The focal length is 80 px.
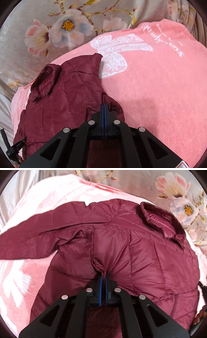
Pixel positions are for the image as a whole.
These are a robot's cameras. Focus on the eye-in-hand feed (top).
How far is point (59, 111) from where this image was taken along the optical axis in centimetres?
15.7

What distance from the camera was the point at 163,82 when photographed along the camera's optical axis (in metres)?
0.130

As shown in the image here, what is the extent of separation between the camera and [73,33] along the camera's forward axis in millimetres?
312

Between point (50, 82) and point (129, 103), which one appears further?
point (50, 82)

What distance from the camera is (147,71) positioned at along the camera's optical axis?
15.9cm

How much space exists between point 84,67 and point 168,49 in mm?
256

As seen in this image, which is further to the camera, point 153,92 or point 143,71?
point 143,71

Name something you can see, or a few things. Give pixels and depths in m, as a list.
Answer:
- pink fleece blanket [161,97]: 0.117 m
- jacket [64,93]: 0.179 m

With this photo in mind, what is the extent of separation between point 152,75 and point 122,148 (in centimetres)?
15.4

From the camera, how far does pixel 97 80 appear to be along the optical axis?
162mm

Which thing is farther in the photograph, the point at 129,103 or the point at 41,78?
the point at 41,78

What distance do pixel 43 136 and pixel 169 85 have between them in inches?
12.25

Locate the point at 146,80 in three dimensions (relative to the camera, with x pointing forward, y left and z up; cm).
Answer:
(14.9, -8.7, 1.2)

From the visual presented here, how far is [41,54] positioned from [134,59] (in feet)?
1.526

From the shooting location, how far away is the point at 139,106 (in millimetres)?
129

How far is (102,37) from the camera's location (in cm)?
33.7

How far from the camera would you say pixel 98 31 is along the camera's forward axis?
1.123ft

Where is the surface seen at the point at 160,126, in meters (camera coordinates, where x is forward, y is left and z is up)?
(0.091, -0.090, -0.063)
